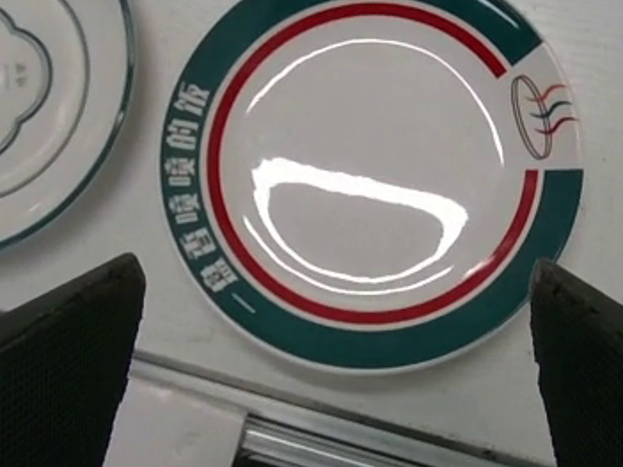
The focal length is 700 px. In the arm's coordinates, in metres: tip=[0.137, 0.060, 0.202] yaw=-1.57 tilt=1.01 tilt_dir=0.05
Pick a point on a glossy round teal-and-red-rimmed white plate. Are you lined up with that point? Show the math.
Glossy round teal-and-red-rimmed white plate: at (371, 171)
Going straight down, the gripper lands at: (384, 275)
Error right in the image: about -0.006 m
Error up in the image: about 0.051 m
Image right, in the arm's axes = (cos(yaw), sin(yaw)) = (cos(-1.57), sin(-1.57)) = (0.001, -1.000)
Image up, in the arm's axes = (-sin(yaw), cos(yaw)) = (1.000, 0.001)
Move = error right * image right + error up * image up = -0.006 * (0.001, -1.000) + 0.051 * (1.000, 0.001) = (0.051, 0.006) m
Goal = tip + move = (0.137, 0.060) + (0.051, 0.006) = (0.188, 0.066) m
Length of the move = sqrt(0.051^2 + 0.006^2) = 0.051 m
Lined up (within 0.02 m)? 0.051 >= 0.02, so no
